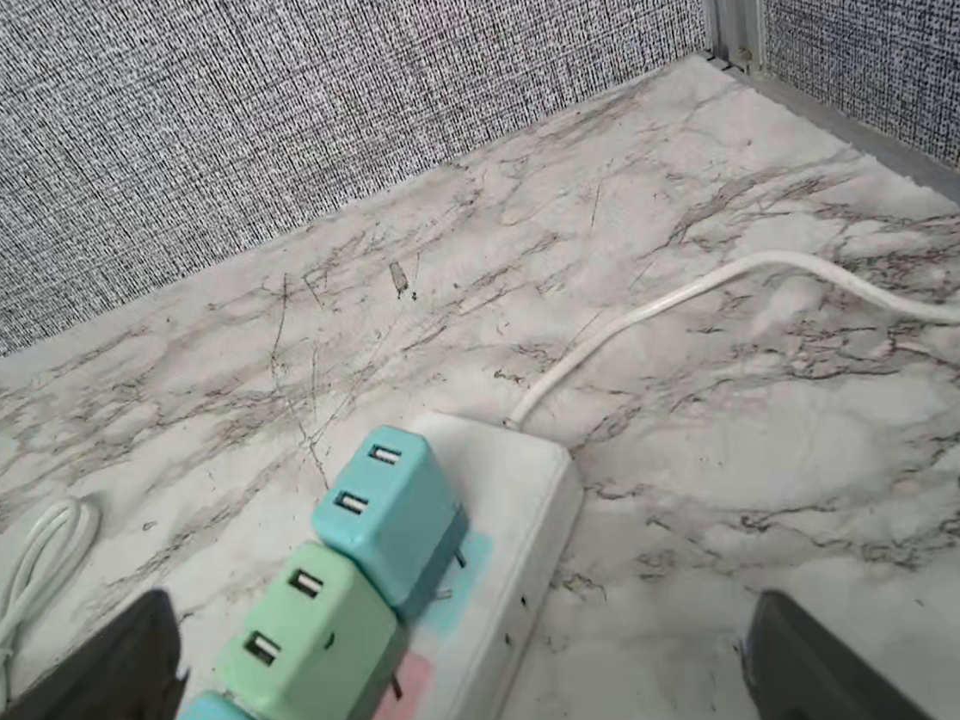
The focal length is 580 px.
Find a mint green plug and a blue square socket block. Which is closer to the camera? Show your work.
Mint green plug: pixel (299, 666), depth ≈ 15.4 cm
Blue square socket block: pixel (391, 519), depth ≈ 18.0 cm
Comparison: 15.4 < 18.0
Closer: mint green plug
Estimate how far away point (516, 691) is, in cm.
19.9
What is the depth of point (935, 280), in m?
0.259
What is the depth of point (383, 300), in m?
0.414
